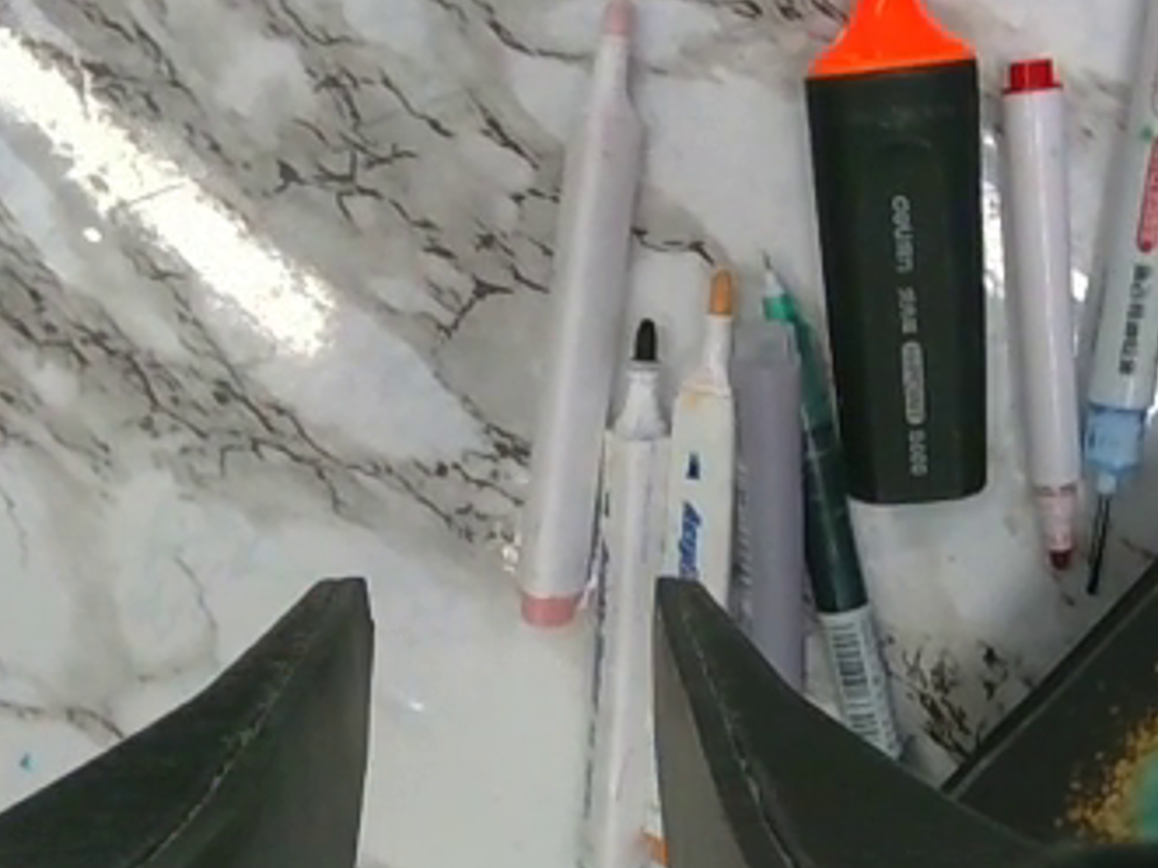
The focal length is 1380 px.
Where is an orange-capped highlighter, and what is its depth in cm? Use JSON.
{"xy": [893, 117], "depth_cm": 21.8}
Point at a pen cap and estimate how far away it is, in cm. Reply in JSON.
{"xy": [771, 404], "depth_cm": 23.4}
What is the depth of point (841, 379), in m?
0.23
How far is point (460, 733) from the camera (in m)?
0.27
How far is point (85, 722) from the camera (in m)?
0.28
